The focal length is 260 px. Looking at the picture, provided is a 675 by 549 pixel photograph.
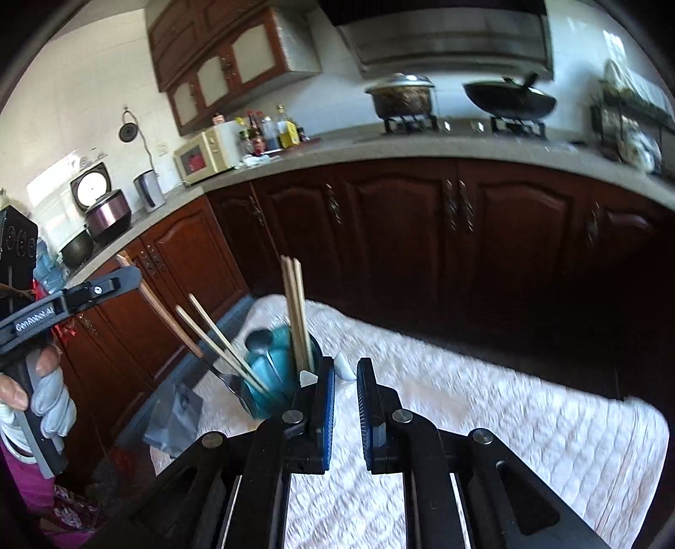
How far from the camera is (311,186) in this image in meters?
0.850

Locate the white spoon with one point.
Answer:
(344, 368)

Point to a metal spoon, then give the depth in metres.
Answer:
[260,340], 0.322 metres

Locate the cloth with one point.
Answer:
(485, 422)

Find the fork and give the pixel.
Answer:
[169, 321]

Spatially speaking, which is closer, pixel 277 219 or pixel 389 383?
pixel 389 383

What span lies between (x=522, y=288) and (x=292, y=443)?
33.87 inches

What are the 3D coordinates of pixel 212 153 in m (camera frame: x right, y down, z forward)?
(-0.723, -0.832, 1.180)

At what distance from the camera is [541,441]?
0.222 m

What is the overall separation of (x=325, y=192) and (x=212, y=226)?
29.36 inches

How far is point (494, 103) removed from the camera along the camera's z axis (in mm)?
515

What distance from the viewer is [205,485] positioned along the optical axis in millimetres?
48

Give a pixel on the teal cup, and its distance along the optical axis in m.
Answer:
(274, 380), 0.343 m

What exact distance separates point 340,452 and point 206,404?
0.276m

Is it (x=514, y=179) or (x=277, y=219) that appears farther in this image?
(x=277, y=219)

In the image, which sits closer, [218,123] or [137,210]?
[218,123]

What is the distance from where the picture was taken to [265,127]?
1078 mm

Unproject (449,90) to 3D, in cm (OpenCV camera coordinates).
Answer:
(47.7, -91.4, 77.9)

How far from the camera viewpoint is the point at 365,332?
0.415 m

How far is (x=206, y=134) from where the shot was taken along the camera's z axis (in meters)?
1.099

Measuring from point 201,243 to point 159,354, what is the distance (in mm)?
625

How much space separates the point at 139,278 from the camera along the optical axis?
155 mm
